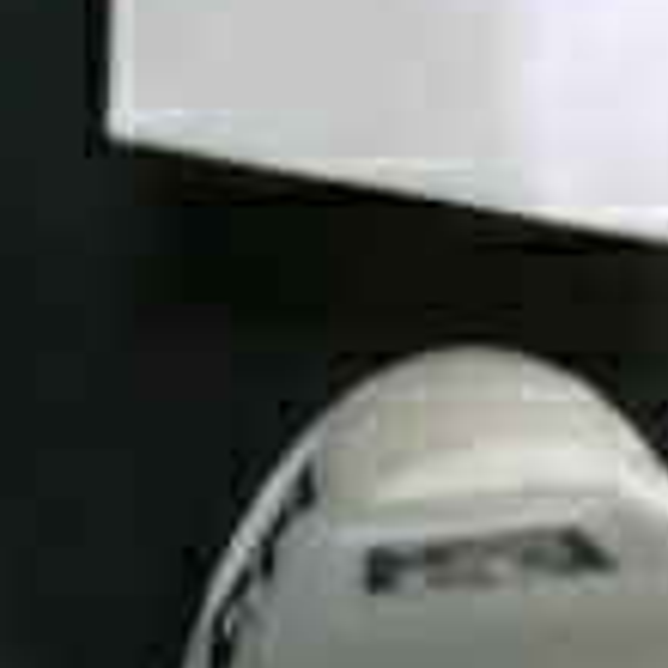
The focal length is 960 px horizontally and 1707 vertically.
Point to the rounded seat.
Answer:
(428, 464)

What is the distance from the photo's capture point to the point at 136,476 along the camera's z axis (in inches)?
5.81

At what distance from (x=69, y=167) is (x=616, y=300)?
85 mm

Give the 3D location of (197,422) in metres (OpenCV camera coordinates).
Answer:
(-0.020, 0.008, 0.148)

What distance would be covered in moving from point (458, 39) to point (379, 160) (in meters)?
0.013

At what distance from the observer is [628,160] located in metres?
0.119

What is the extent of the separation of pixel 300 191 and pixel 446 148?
34mm

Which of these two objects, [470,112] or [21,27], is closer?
[470,112]

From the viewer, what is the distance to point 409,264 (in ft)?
0.487

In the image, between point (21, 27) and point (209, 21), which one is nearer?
point (209, 21)

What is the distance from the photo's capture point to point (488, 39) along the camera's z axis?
115 mm

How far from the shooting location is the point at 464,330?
0.495ft

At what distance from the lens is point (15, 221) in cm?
14.1

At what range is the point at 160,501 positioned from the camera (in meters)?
0.149

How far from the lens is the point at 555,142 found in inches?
4.64

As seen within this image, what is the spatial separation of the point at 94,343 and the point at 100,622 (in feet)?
0.080

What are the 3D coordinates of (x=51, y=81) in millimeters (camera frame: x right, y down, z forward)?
(-39, -20, 139)
